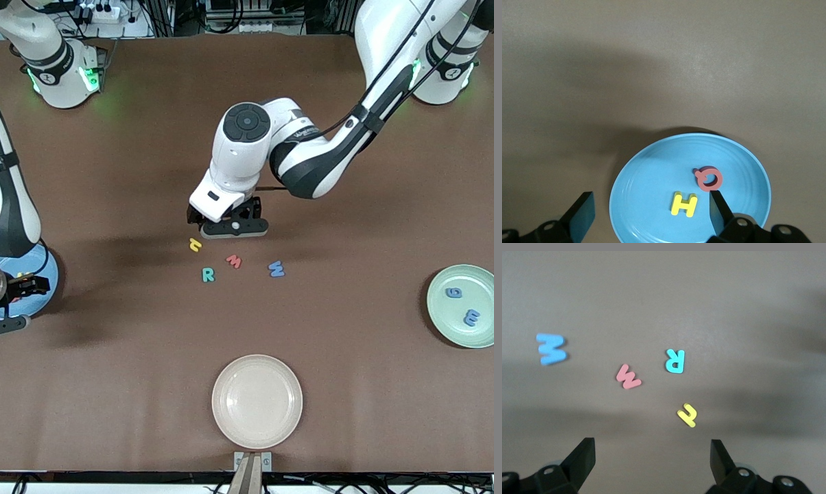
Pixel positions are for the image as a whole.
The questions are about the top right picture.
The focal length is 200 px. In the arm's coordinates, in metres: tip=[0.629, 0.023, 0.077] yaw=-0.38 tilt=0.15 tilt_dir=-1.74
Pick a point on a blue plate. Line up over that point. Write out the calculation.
Blue plate: pixel (649, 188)
Where the gripper would land: (653, 156)
Gap right in the image ~ -0.007 m
Gap up in the image ~ -0.046 m
Image right, in the arm's axes = (cos(yaw), sin(yaw)) = (cos(-0.38), sin(-0.38)) = (0.929, -0.371)
Image up, in the arm's axes = (-sin(yaw), cos(yaw)) = (0.371, 0.929)
Move = gap right * image right + gap up * image up = -0.007 * (0.929, -0.371) + (-0.046) * (0.371, 0.929) = (-0.024, -0.040) m
New position = tip + move = (0.629, 0.023) + (-0.024, -0.040) = (0.605, -0.017) m
Length of the move = sqrt((-0.024)**2 + (-0.040)**2) = 0.047 m
Lined up before moving (within 0.02 m)? 0.047 >= 0.02, so no
